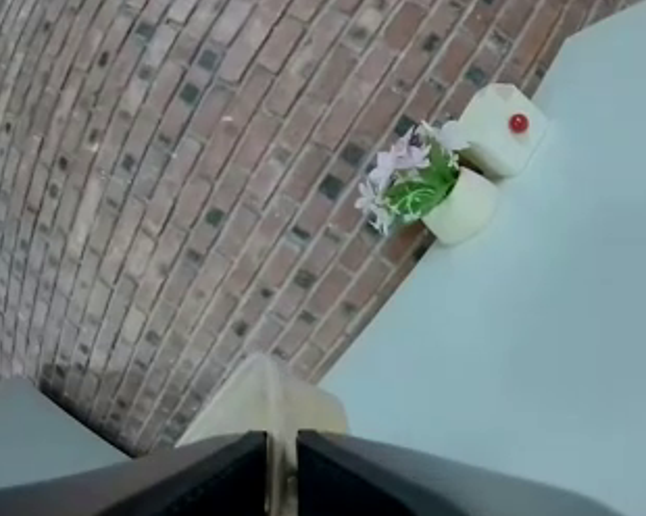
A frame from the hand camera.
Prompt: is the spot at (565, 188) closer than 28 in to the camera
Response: Yes

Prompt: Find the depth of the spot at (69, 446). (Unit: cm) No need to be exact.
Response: Around 61 cm

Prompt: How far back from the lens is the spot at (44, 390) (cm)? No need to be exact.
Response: Around 75 cm

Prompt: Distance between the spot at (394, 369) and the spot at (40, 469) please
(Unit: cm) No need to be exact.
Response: Around 89 cm

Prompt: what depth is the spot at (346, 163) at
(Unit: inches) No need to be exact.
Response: Around 23 in

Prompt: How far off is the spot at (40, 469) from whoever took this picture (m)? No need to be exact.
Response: Around 0.50 m

